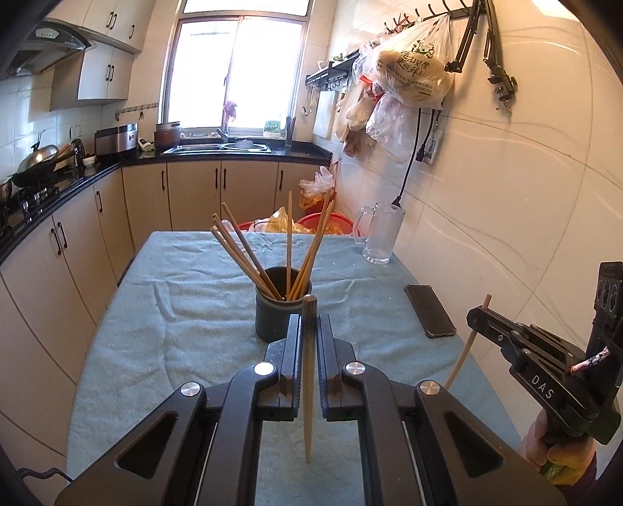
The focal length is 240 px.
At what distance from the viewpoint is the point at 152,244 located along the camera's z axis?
52.4 cm

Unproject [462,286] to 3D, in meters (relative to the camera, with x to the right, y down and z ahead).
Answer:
(0.415, 0.073, 0.554)

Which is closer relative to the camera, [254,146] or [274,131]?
[254,146]

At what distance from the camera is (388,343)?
0.399m

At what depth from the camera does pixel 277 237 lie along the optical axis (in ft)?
2.133

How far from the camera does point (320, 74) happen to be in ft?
4.150

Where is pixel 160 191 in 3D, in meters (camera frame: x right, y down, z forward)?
(-0.984, -0.446, 1.310)

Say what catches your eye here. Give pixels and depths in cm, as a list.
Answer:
- cloth (175, 304): 38.6 cm

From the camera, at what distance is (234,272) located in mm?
497

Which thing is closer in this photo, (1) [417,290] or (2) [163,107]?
(1) [417,290]

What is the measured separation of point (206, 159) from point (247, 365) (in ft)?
4.458

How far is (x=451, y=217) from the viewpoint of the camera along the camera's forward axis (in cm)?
58.9

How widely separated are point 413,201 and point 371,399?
2.638 ft

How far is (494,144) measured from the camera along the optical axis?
406mm

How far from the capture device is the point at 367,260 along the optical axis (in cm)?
63.1

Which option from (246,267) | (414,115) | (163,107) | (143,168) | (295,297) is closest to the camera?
(246,267)

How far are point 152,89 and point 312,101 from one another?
135.3cm

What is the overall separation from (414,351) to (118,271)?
5.576 ft
